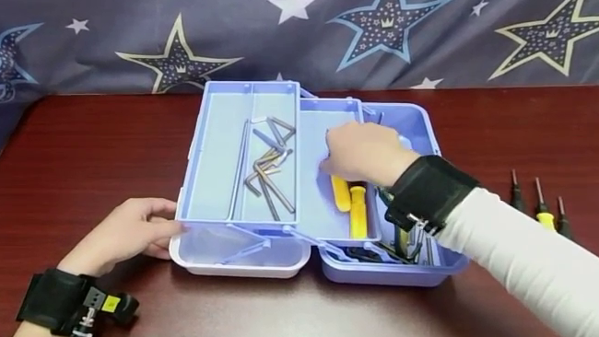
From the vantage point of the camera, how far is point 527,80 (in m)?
0.773

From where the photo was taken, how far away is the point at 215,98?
0.576m

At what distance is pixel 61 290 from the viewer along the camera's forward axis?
0.416 metres

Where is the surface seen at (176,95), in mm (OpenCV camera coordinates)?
(-211, -139, 747)

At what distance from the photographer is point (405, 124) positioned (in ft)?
2.166

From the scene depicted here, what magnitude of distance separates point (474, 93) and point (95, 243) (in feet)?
2.102

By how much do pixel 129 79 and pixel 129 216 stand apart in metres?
0.332

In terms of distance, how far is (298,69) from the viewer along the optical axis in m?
0.713

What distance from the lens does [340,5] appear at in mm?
613

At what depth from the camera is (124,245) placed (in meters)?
0.456

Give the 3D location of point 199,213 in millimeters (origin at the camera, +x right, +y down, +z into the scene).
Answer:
(-105, 52, 476)

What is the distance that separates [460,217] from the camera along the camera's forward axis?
15.72 inches

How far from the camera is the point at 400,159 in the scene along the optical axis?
0.433m

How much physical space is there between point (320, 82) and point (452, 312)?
0.407 metres

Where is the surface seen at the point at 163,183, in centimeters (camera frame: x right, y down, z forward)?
(-19.2, 2.3, 62.9)

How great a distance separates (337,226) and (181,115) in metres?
0.356

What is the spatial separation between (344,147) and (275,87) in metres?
0.169
